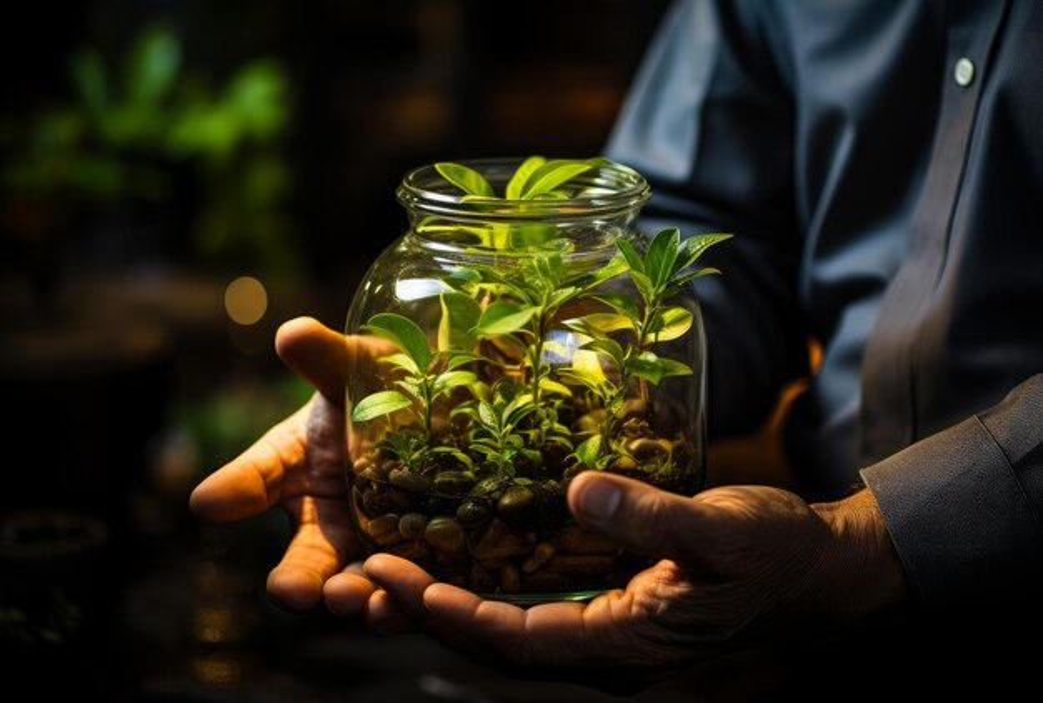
Work out how far the glass jar located at [517, 380] is from the camera's viewpoint.
=> 65 cm.
How wide is the glass jar located at [517, 380] from the gripper's point of view?
=> 12 cm.
What would the jar rim measure tip to tip?
=> 9 cm.
